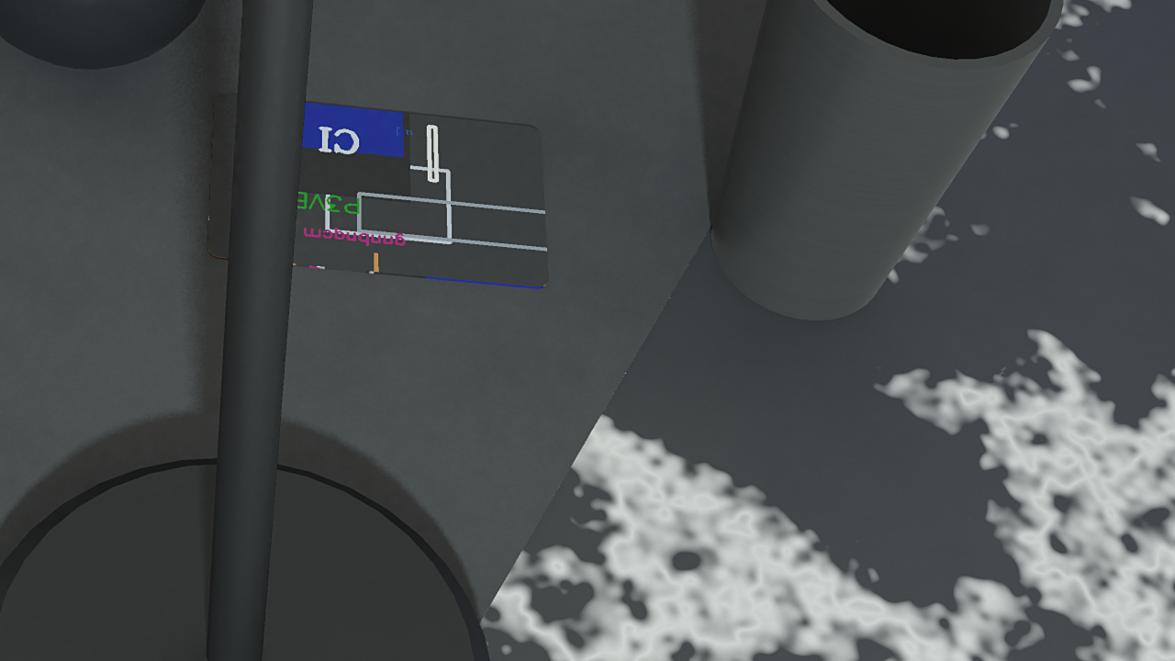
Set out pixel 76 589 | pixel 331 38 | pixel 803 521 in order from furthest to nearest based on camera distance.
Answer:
pixel 331 38
pixel 803 521
pixel 76 589

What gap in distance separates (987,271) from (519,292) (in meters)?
0.130

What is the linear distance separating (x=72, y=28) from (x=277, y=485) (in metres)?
0.130

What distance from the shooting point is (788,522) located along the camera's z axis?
64.7 cm

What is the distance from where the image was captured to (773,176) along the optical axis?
65.0 cm

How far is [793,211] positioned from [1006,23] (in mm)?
68

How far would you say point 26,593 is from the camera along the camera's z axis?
0.569m

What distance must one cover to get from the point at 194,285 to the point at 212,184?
32 millimetres

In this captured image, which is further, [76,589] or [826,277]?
[826,277]

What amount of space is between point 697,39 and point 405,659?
0.760 feet

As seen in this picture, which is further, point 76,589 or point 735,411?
point 735,411

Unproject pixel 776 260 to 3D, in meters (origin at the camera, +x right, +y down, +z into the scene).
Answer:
(0.047, -0.018, 0.670)

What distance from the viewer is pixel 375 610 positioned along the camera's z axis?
23.05 inches

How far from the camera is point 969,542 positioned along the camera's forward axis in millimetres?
656

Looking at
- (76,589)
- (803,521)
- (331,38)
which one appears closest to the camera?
(76,589)

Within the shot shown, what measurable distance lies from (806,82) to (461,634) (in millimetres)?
151

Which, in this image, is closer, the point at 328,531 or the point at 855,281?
the point at 328,531

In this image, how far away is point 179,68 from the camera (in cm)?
69.2

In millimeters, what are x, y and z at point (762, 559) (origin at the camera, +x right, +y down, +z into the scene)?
(42, 55, 639)

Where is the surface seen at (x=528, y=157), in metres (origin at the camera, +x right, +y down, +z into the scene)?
(-0.015, -0.045, 0.699)

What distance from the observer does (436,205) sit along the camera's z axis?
68.2 cm

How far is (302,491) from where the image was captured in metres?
0.600

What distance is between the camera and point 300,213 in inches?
26.41
